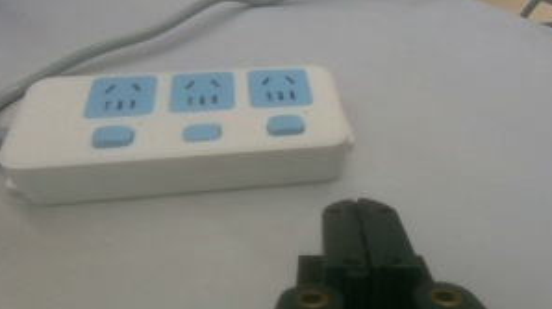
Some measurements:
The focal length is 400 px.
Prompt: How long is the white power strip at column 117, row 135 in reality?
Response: It's 164 millimeters long.

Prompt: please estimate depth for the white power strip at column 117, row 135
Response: Around 192 millimeters.

